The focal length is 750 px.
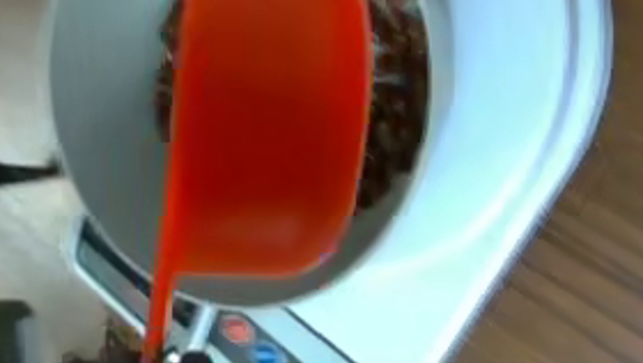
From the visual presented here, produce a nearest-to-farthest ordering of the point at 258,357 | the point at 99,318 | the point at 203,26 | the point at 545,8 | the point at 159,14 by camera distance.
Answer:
1. the point at 203,26
2. the point at 545,8
3. the point at 159,14
4. the point at 258,357
5. the point at 99,318

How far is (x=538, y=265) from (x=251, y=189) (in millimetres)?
158

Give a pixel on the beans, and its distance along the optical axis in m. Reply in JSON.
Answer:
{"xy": [398, 47], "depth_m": 0.206}

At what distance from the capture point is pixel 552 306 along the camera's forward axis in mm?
247

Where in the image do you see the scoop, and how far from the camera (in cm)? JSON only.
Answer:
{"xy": [267, 104], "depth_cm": 10.9}

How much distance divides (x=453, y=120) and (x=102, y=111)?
104 millimetres

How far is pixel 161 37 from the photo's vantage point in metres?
0.240

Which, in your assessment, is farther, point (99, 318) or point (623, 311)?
point (99, 318)

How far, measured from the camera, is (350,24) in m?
0.113

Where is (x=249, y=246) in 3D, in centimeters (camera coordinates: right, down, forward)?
(-1.1, 1.0, 11.3)

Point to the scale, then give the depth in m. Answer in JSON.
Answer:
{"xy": [540, 95], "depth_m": 0.201}

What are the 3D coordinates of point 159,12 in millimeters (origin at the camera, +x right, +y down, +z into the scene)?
(-53, -55, 236)

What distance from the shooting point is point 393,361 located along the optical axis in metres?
0.251

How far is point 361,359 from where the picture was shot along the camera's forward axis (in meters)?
0.256

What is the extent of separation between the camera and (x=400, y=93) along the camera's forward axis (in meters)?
0.207

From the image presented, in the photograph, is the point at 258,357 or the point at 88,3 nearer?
the point at 88,3

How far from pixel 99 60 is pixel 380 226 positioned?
0.345 ft

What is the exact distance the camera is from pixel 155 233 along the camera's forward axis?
0.219 meters

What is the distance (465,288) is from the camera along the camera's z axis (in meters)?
0.235

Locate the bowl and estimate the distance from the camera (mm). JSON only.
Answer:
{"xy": [104, 1], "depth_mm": 219}

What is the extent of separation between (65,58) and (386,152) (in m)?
0.099
